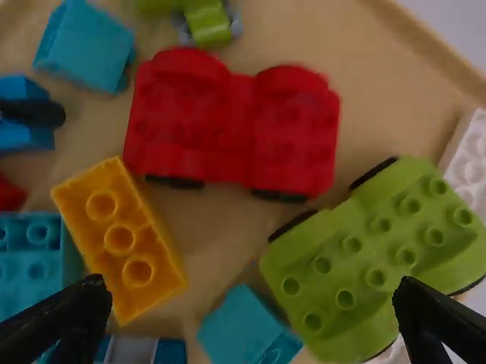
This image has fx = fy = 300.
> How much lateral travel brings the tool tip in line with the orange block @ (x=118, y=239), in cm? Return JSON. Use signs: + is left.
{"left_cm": 5.7}
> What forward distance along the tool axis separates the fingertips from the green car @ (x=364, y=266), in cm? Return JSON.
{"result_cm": 2.6}
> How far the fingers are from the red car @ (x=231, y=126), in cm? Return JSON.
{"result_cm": 7.1}
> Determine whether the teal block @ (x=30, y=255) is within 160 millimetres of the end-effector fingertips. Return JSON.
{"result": true}
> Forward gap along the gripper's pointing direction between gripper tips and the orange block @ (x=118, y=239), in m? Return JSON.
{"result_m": 0.034}
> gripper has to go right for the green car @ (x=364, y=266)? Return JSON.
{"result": true}
